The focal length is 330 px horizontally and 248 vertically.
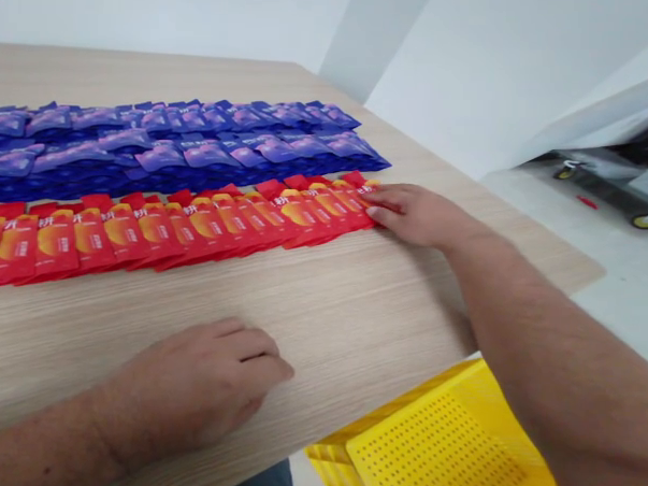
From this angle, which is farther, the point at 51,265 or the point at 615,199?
the point at 615,199

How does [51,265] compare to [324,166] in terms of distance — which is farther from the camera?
[324,166]

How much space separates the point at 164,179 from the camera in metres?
0.376

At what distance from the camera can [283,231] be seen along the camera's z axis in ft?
1.292

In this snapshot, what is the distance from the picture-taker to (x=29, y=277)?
0.255 metres

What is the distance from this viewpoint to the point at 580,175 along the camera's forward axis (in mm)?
2560

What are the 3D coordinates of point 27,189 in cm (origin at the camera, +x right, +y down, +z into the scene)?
(-33.5, -8.1, 31.2)

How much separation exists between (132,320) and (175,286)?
58mm

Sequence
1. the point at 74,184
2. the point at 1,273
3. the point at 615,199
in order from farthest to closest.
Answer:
the point at 615,199 → the point at 74,184 → the point at 1,273

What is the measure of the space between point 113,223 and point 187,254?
9.7 centimetres

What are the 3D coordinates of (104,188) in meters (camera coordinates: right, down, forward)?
(-0.262, -0.087, 0.353)

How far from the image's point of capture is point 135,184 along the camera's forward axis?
1.191 feet

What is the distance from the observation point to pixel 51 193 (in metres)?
0.332

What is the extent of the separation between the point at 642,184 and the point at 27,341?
287.8cm

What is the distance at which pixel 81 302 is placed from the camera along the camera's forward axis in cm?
26.5

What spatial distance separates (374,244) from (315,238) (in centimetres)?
8.3

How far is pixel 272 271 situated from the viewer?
1.229 ft

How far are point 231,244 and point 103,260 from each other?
5.24 inches

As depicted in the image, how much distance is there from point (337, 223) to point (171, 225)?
205mm

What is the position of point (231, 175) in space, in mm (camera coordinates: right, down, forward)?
(-120, -118, 423)

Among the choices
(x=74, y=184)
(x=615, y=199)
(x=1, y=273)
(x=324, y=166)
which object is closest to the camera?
(x=1, y=273)

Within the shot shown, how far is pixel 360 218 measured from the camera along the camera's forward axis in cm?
46.5
